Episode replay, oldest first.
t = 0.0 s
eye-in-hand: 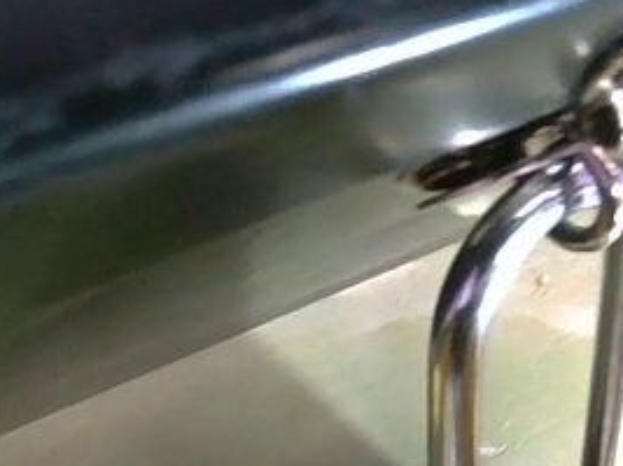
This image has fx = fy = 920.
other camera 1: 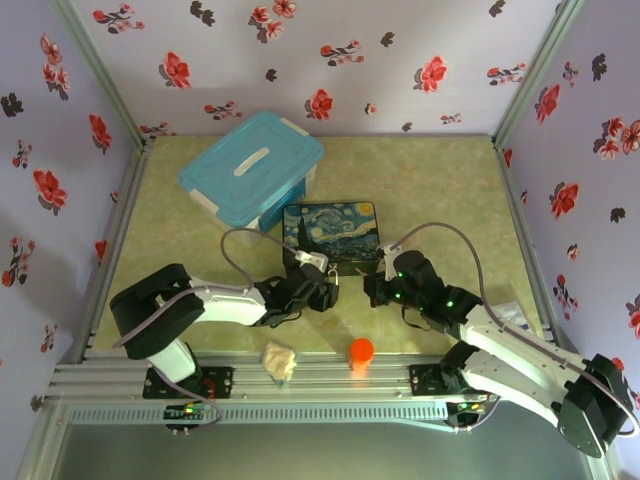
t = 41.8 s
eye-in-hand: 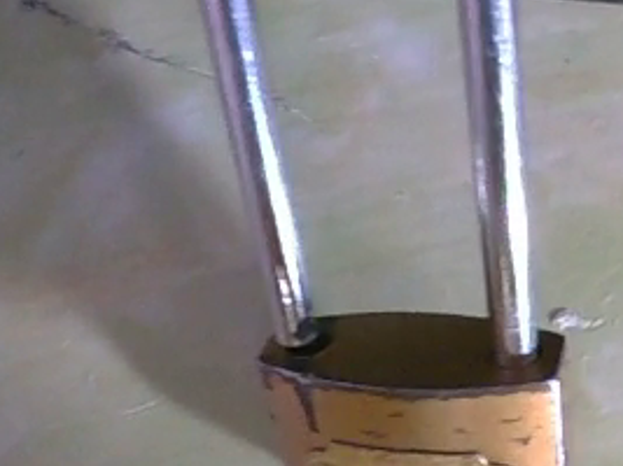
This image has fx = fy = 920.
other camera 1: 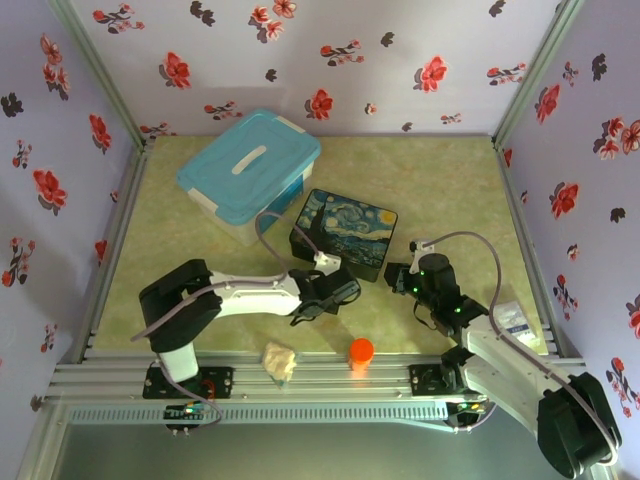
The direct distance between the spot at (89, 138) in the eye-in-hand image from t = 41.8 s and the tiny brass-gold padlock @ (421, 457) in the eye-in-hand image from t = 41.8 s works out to 5.8 centimetres.
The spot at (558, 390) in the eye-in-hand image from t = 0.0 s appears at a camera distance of 12.6 centimetres.
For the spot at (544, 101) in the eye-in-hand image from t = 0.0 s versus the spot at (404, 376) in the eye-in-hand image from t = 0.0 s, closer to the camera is the spot at (544, 101) in the eye-in-hand image from t = 0.0 s.
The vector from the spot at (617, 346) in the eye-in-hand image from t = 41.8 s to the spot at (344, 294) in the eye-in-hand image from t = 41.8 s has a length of 3.4 centimetres.
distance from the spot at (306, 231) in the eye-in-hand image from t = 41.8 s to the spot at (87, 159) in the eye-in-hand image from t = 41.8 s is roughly 2.9 centimetres
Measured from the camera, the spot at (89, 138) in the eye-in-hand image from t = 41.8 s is 11.7 centimetres away.
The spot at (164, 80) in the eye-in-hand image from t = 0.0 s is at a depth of 3.0 centimetres.
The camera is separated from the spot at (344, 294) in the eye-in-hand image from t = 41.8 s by 11.3 centimetres.
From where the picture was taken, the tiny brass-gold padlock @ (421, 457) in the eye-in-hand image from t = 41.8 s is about 9.0 centimetres away.
